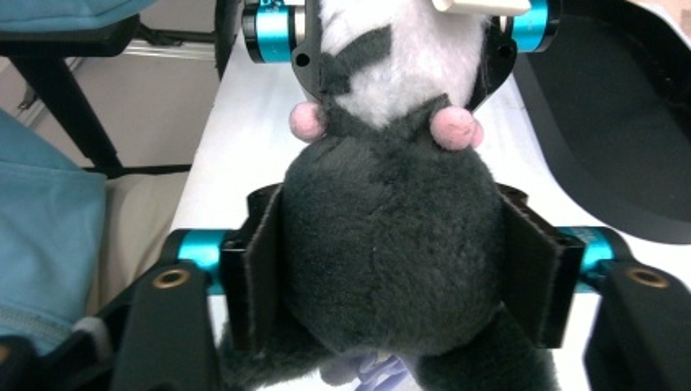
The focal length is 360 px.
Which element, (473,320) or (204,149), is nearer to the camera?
(473,320)

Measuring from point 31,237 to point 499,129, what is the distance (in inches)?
17.77

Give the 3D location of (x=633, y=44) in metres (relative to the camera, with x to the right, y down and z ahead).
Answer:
(0.311, -0.162, 0.380)

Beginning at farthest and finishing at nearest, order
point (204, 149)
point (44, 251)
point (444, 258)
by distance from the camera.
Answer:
point (44, 251)
point (204, 149)
point (444, 258)

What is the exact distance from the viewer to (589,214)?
10.61 inches

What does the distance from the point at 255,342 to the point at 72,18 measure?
445mm

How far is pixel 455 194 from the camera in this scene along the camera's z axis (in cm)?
6.6

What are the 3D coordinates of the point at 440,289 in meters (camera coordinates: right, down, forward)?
(0.017, 0.017, 0.064)

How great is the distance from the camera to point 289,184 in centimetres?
7.8

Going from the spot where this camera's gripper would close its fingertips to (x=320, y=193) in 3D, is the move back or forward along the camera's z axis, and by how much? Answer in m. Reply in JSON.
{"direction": "back", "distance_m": 0.042}

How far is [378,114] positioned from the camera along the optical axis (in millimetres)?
71

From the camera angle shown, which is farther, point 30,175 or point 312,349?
point 30,175

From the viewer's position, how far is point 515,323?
74mm

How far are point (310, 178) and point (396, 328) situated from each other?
0.110ft

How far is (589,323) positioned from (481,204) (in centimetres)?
22.0

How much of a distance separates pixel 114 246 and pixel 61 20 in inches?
9.76

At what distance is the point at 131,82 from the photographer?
137.1 cm

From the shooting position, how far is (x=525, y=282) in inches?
2.70

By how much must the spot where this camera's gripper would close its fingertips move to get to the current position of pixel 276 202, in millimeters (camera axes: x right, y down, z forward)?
(-25, -5, -32)

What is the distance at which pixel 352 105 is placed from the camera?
7.4cm

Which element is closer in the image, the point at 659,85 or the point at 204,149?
the point at 204,149

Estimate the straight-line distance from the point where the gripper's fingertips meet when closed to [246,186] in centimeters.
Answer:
19.1

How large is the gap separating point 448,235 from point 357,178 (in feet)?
0.07

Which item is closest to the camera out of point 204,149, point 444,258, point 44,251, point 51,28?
point 444,258

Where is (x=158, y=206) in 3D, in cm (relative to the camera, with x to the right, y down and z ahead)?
(-23.3, 1.4, 44.1)

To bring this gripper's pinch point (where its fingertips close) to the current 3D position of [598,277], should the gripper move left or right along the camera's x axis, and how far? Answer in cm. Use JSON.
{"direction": "right", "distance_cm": 4.0}

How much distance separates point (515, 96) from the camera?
342mm
